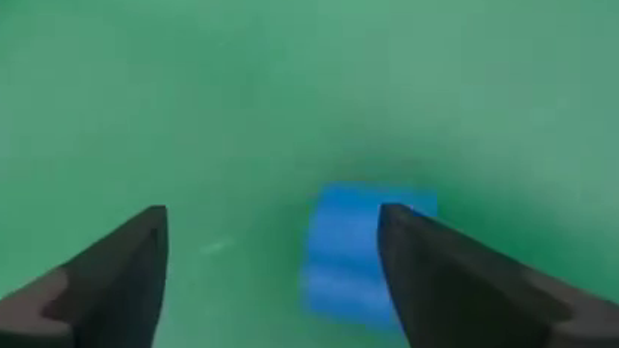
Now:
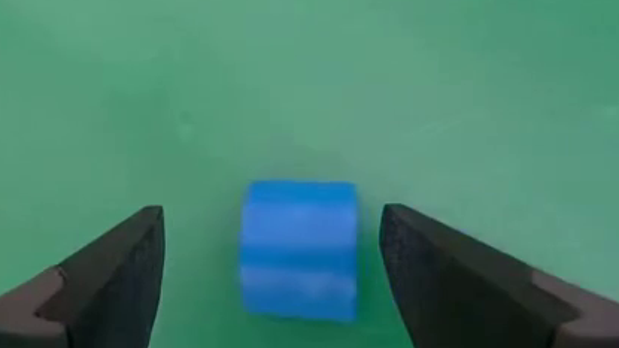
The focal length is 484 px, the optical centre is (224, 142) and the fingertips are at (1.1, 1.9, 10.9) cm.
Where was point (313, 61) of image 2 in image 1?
[419, 33]
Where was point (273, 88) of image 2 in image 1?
[373, 64]
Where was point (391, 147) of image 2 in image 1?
[505, 127]
